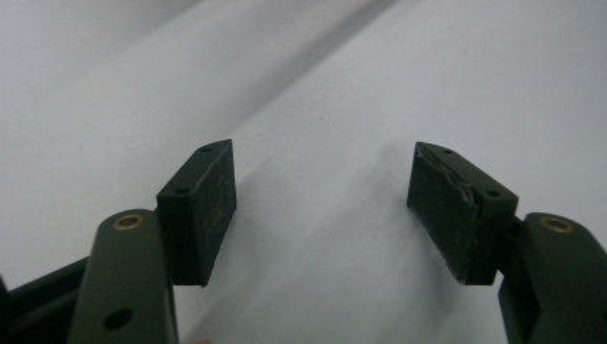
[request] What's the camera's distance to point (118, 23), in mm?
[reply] Roughly 150 millimeters.
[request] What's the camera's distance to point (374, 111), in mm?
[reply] Roughly 124 millimeters.
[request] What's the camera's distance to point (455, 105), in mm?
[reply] Roughly 124 millimeters.
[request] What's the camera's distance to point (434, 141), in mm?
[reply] Roughly 117 millimeters.
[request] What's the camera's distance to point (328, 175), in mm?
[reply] Roughly 113 millimeters.
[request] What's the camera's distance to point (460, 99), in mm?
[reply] Roughly 126 millimeters.
